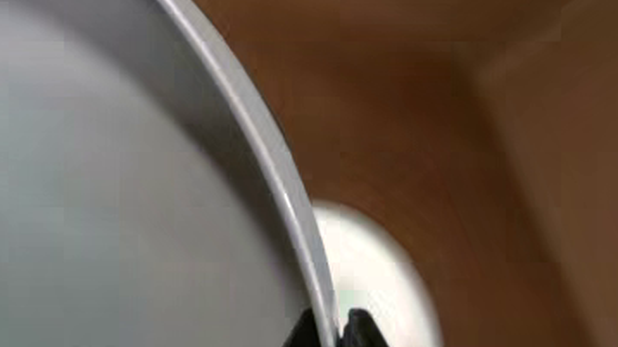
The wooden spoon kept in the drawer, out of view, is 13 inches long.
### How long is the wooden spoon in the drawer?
The wooden spoon is 13 inches long.

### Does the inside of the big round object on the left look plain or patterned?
plain, with soft shading

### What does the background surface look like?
It is a blurry brown surface with a lighter brown area along the right side.

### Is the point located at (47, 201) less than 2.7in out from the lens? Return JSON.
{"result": false}

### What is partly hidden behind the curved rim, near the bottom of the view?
a blurry white rounded object

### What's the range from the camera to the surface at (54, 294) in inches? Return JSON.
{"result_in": 5.5}

